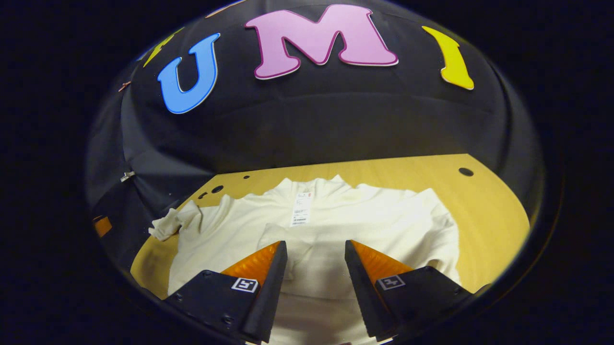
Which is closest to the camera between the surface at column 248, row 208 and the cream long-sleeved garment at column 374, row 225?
Looks like the cream long-sleeved garment at column 374, row 225.
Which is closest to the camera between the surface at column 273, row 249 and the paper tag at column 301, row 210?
Looks like the surface at column 273, row 249.
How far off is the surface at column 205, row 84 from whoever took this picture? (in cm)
Its depth is about 29.1 cm.
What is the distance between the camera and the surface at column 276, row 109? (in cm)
Somewhere near 37.1 cm.
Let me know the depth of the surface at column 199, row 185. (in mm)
665 mm, roughly.
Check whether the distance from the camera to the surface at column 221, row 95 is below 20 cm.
No.
